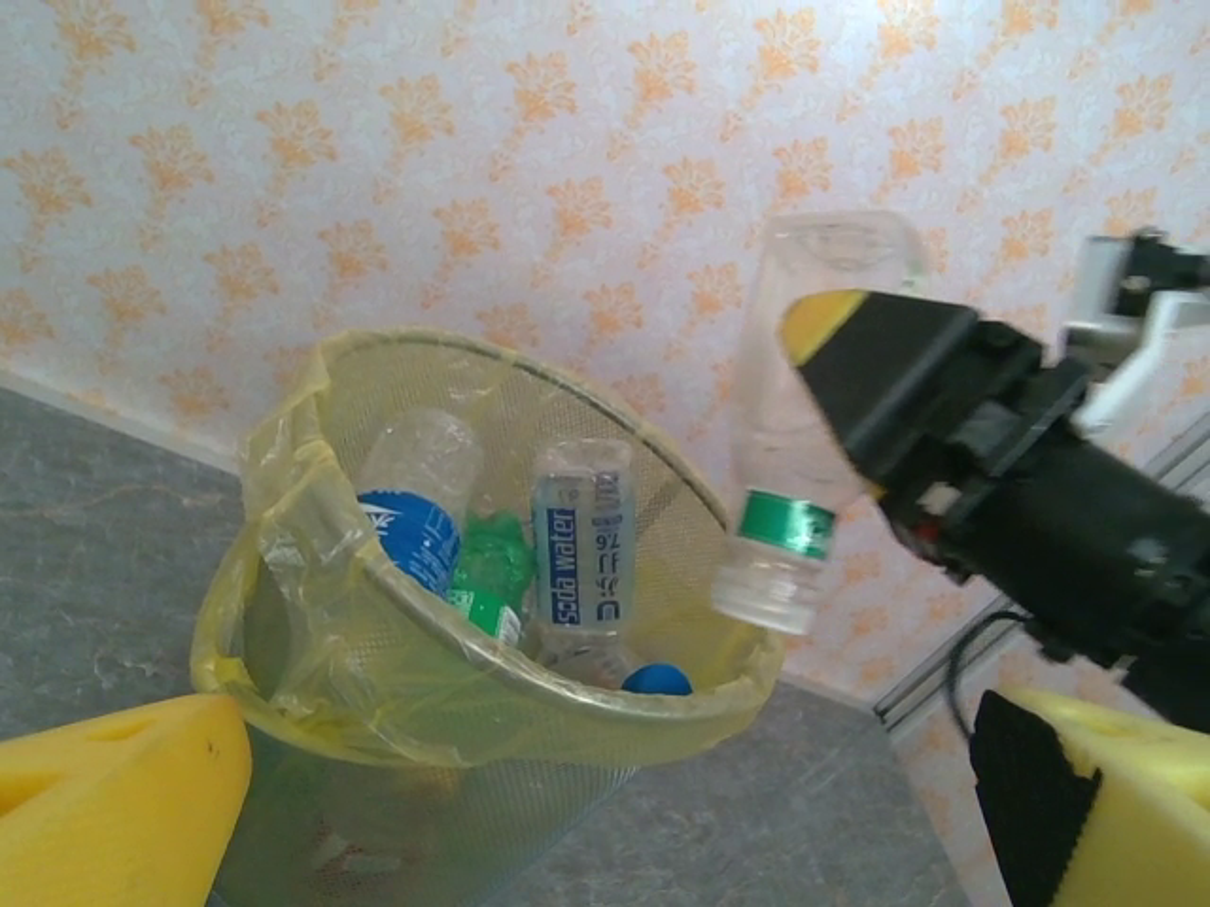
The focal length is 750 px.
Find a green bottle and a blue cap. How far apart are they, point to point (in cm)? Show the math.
Green bottle: at (494, 575), depth ≈ 39.6 cm
Blue cap: at (653, 679), depth ≈ 33.7 cm
Gap across the image ≈ 8.8 cm
Depth gap = 39.6 - 33.7 = 5.9 cm
Distance = sqrt(gap across the image^2 + depth gap^2) = sqrt(8.8^2 + 5.9^2) = 10.6 cm
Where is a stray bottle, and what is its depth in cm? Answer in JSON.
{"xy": [422, 467], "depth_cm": 37.7}
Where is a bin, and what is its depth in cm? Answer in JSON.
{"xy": [426, 760], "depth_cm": 28.0}
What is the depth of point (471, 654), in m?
0.255
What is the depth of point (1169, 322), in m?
0.231
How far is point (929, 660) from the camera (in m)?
0.963
